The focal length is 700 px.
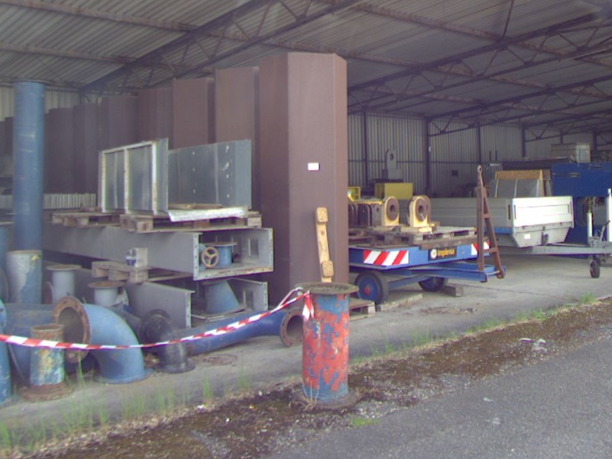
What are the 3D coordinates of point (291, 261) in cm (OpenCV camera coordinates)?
(-14, 30, 703)

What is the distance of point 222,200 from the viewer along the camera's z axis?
21.8ft

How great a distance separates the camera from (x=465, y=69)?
69.4ft

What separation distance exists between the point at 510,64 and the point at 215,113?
1560 centimetres

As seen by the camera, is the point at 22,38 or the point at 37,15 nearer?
the point at 37,15

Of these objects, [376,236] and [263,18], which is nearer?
[376,236]

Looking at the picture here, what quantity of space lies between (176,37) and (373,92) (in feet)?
32.9

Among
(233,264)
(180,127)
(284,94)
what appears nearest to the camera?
(233,264)

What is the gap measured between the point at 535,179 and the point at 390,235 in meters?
7.70

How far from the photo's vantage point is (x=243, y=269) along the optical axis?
638 cm

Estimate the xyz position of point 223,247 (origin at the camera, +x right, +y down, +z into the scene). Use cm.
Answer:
(-77, 16, 656)

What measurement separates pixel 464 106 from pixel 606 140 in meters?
16.4

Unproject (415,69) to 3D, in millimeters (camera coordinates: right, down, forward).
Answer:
(3130, -4408, 19635)

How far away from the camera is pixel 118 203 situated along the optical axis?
7.13 metres

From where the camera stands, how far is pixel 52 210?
29.1 ft

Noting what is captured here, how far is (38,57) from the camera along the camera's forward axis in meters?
16.1

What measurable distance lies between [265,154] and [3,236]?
272cm

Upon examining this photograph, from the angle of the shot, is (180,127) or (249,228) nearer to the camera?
(249,228)

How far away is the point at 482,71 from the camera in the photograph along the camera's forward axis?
2162cm

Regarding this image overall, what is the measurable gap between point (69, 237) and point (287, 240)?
2.85 m

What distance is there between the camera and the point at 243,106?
25.3 ft

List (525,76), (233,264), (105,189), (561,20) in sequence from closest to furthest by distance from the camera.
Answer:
(233,264) → (105,189) → (561,20) → (525,76)

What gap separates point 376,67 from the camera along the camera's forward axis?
795 inches
